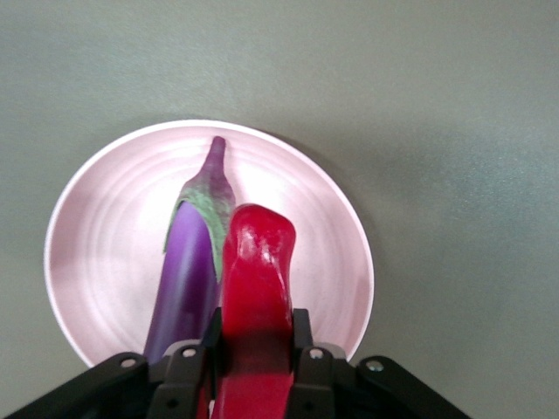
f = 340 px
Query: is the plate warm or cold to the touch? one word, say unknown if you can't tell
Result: Unknown
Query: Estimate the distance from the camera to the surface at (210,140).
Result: The depth of the surface at (210,140) is 0.192 meters.
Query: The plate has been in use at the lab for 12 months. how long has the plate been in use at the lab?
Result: 12 months
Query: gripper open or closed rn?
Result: Looks closed
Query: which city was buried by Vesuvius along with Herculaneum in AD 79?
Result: Pompeii was buried along with Herculaneum.
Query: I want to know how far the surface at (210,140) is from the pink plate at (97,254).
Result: A string stretched from the surface at (210,140) to the pink plate at (97,254) would measure 0.107 meters.
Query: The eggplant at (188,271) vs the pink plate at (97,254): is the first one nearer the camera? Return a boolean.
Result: True
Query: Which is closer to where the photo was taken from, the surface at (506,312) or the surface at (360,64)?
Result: Of the surface at (506,312) and the surface at (360,64), nearest the camera position is the surface at (360,64).
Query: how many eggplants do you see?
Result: Just one
